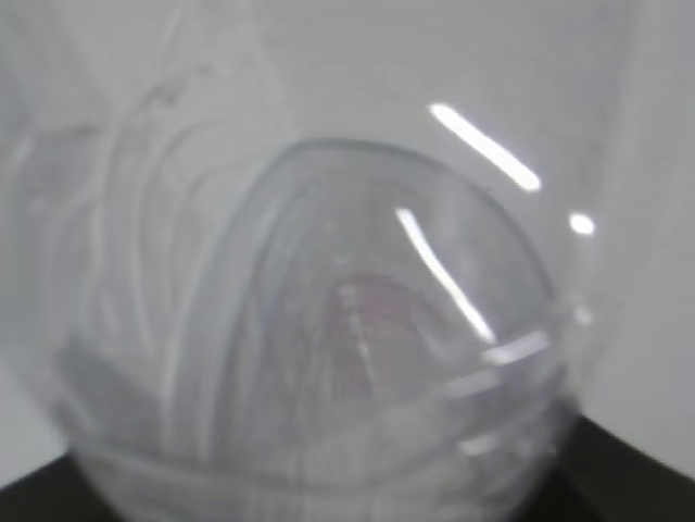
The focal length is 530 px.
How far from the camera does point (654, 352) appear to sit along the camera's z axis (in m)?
0.275

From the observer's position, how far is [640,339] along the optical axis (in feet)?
0.913

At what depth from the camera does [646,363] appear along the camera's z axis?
27.3cm

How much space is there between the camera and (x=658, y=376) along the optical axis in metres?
0.271

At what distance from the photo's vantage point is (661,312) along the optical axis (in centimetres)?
28.1
